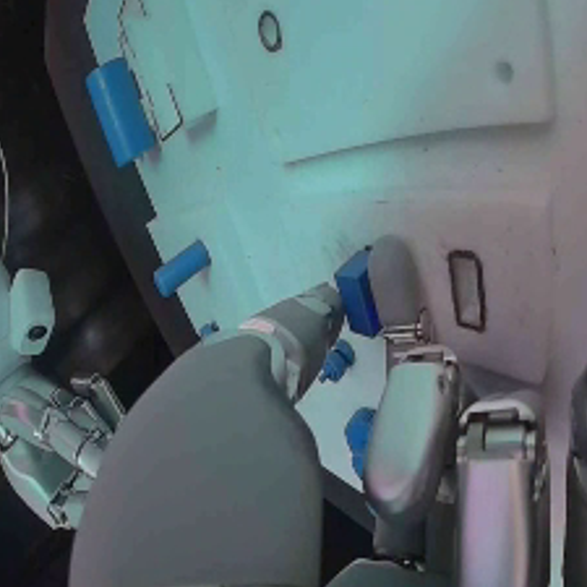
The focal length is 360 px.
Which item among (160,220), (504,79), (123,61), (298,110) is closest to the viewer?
(504,79)

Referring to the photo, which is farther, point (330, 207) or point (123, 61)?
point (123, 61)

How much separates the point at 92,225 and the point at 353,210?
3.621 ft

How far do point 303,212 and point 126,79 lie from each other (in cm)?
16.9

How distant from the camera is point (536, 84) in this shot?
0.222 feet

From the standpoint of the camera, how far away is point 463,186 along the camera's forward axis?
3.90 inches

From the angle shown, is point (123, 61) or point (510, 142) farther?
point (123, 61)

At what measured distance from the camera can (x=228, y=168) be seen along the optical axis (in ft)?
0.656

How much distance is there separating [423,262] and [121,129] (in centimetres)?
22.0

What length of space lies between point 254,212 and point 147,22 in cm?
10.1

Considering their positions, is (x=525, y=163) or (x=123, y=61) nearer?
(x=525, y=163)

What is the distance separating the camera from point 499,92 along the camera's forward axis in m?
0.075

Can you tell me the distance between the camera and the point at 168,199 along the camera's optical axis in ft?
0.951

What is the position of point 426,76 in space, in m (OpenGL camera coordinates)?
(0.034, 0.049, -0.088)

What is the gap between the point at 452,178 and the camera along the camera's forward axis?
0.101m

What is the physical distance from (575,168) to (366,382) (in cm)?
14.9

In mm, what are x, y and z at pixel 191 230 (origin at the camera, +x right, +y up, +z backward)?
(-74, 37, -257)

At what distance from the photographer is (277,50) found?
4.98 inches

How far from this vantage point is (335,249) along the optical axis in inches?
6.07

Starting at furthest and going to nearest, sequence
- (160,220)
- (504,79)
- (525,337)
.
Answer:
(160,220), (525,337), (504,79)

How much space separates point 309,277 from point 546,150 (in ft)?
0.398

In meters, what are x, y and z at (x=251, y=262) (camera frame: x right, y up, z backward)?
(-0.026, 0.016, -0.227)

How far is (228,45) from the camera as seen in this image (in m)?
0.154
